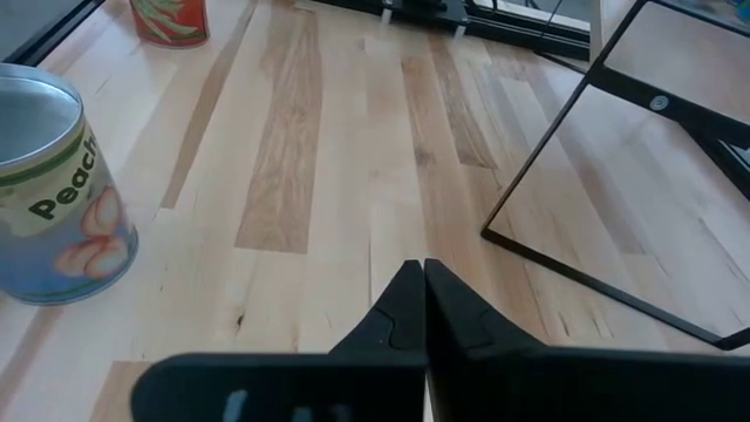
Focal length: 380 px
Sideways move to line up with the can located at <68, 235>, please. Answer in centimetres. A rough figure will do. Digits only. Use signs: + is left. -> 15
